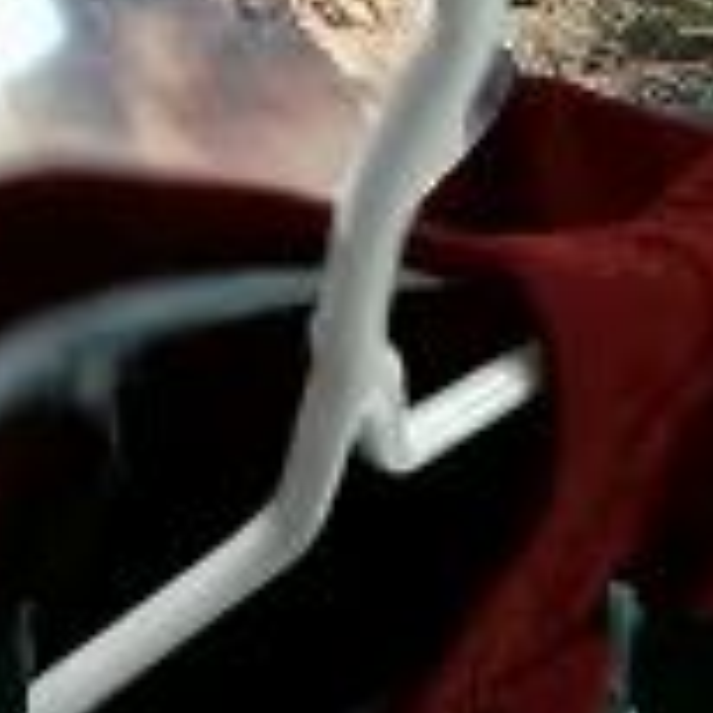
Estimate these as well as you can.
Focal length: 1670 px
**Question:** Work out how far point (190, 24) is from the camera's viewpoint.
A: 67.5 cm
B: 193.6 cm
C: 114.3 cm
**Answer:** A

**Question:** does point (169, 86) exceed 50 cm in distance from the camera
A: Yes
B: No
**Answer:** A

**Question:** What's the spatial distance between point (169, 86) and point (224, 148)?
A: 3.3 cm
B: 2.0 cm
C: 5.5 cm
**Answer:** A

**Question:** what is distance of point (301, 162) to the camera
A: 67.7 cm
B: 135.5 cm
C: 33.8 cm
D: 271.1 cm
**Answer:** A

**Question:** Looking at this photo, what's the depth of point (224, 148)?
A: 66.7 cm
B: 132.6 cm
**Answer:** A

